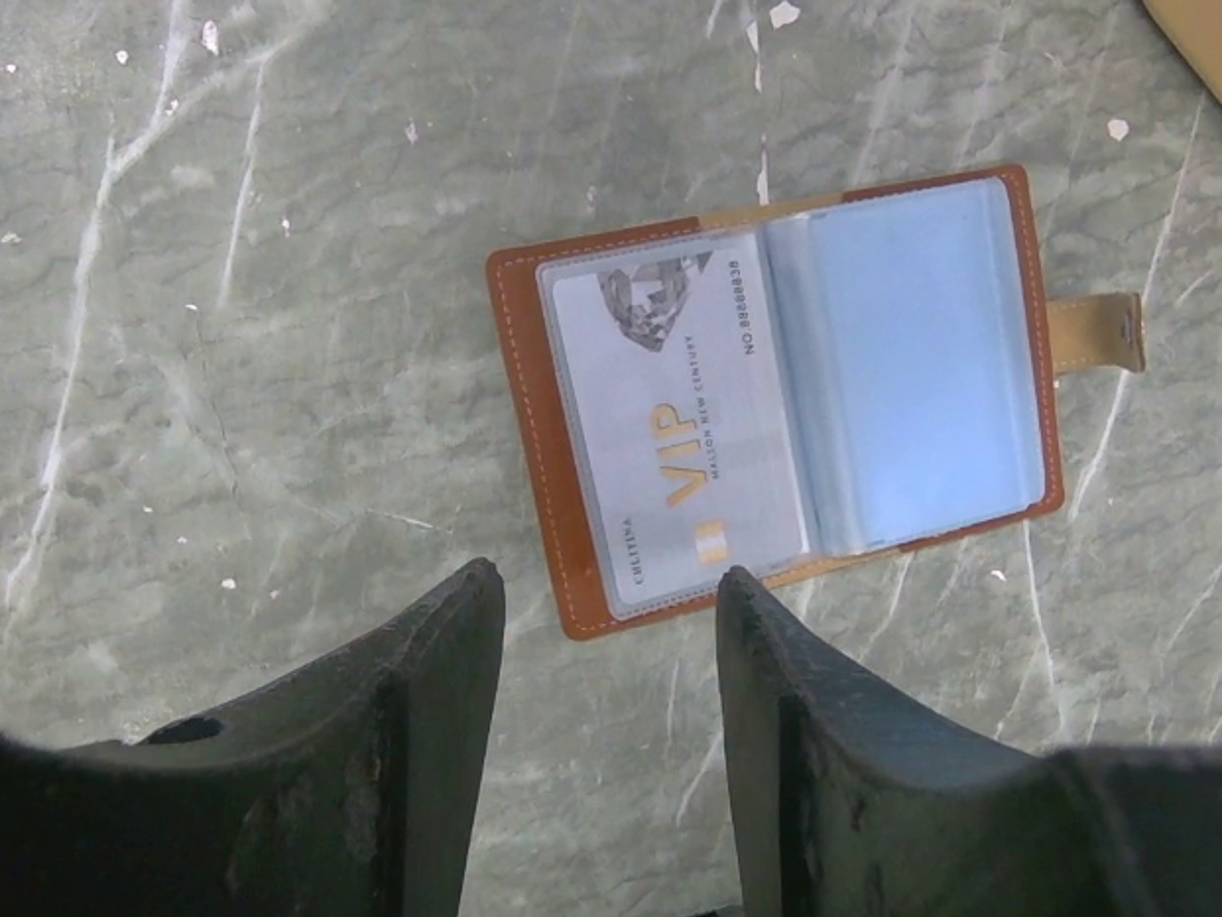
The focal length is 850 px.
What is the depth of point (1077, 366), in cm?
25.8
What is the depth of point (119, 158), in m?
0.20
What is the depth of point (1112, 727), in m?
0.28
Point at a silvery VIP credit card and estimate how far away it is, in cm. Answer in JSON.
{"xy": [666, 345], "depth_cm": 22.0}
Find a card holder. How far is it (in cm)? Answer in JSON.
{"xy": [782, 365], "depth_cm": 22.9}
